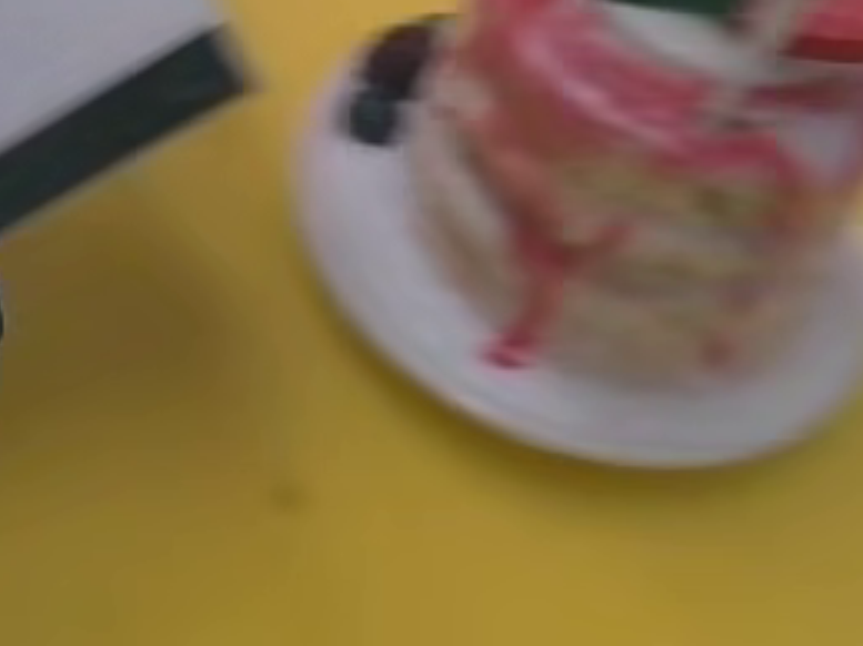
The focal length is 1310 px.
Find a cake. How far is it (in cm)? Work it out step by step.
Location: (628, 208)
Edges: (459, 16), (848, 220)
Size in the image = sqrt((848 - 459)**2 + (220 - 16)**2) = 439 px
Real size ~ 7.3 cm
Depth = focal length * real size / size in the image = 1310 * 7.3 / 439 = 21.8 cm
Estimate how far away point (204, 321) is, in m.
0.24
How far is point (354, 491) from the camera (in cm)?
22.4
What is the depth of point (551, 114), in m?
0.21
